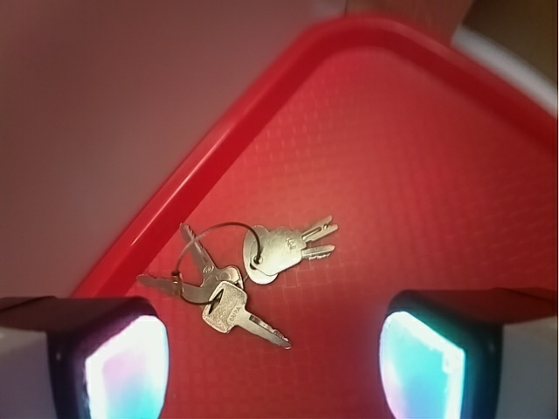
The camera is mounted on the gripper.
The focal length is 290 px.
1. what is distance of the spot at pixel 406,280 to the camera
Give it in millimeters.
Estimated at 159 mm.
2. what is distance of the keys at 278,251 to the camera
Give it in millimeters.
Estimated at 169 mm.
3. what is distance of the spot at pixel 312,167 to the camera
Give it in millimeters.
Estimated at 181 mm.
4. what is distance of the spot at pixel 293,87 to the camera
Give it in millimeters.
Estimated at 191 mm.
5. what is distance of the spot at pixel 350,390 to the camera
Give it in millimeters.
Estimated at 150 mm.
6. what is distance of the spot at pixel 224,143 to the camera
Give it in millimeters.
Estimated at 179 mm.
